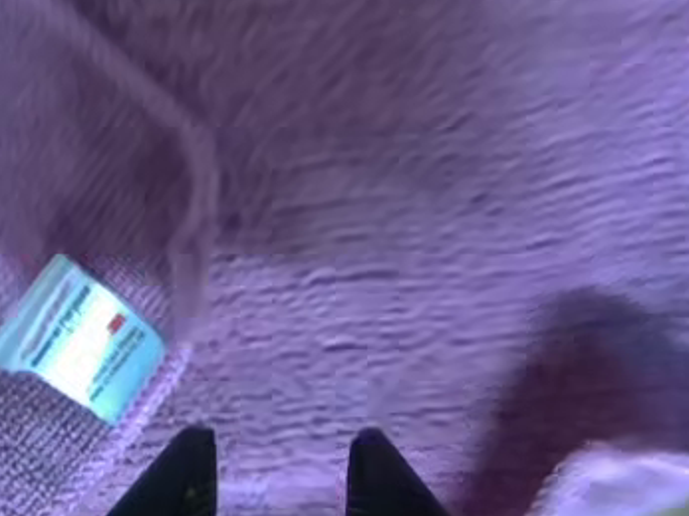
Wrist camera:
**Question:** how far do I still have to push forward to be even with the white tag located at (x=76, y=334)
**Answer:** 34 millimetres.

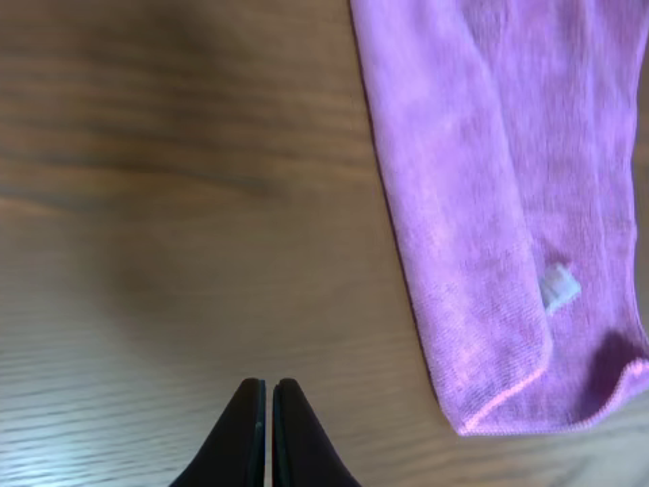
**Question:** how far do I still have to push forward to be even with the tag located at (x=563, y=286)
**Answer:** 162 millimetres.

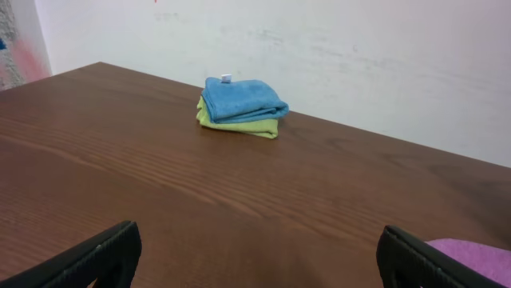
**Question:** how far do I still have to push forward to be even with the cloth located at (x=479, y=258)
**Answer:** 161 millimetres.

